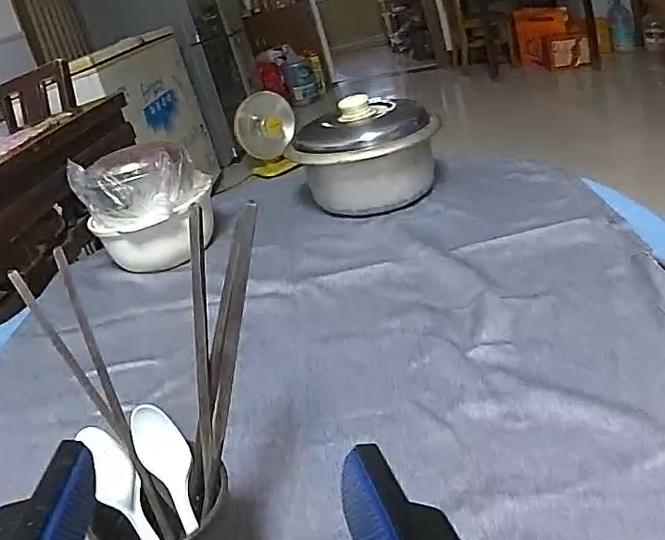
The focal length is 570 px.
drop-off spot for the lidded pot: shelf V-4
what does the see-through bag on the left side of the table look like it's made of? it looks like it's made of thin clear plastic.
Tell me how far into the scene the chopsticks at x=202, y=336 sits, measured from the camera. approximately 0.9 ft
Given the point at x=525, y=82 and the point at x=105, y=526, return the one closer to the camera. the point at x=105, y=526
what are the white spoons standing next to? they're next to some chopsticks in the same container.
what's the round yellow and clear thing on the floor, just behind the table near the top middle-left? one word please fan
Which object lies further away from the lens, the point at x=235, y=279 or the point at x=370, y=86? the point at x=370, y=86
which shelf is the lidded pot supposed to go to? shelf V-4
